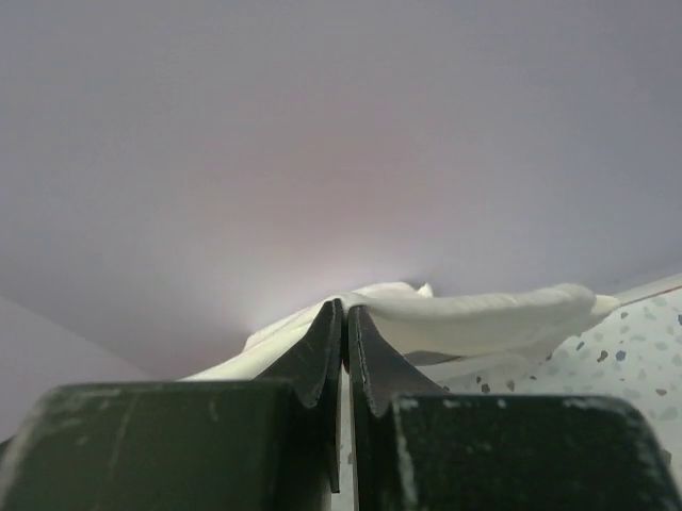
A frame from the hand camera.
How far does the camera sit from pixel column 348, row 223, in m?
0.585 m
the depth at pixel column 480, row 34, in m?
0.402 m
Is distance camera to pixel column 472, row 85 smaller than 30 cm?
no
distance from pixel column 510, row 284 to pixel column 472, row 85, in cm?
32.9 cm
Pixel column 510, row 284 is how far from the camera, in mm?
649 mm
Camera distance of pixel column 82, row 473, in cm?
3.0 cm
